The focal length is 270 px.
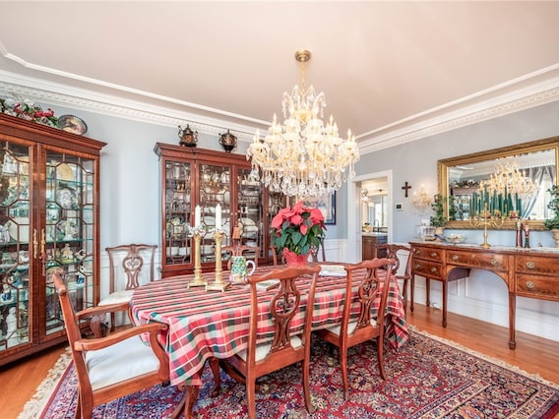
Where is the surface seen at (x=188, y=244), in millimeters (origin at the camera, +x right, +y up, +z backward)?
(-1098, -425, -3315)

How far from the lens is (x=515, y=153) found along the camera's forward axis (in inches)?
113

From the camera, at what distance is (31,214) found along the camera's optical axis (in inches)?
93.4

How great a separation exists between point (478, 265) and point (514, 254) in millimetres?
326

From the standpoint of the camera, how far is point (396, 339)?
7.77 feet

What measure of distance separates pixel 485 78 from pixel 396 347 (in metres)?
2.72

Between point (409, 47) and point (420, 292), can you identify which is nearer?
point (409, 47)

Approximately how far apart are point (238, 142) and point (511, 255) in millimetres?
3560

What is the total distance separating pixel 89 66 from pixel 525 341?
491 centimetres

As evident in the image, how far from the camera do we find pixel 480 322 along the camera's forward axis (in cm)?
308

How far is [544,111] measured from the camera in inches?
105

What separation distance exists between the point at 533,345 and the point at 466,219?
4.67 feet

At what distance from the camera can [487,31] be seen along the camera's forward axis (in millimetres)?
1938

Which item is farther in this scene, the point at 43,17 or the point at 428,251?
the point at 428,251

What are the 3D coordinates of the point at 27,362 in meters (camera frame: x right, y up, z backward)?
(-2.13, -1.30, -2.37)

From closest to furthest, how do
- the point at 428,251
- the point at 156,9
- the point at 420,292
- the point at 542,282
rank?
the point at 156,9, the point at 542,282, the point at 428,251, the point at 420,292

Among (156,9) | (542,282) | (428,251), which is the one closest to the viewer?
(156,9)

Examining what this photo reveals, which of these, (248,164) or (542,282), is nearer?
(542,282)

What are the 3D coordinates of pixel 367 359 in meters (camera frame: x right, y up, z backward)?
(0.76, -1.29, -2.28)

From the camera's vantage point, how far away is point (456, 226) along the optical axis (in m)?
3.36

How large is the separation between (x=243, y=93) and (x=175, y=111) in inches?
40.4

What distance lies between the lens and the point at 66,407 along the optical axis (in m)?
1.78

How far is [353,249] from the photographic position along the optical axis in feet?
16.3
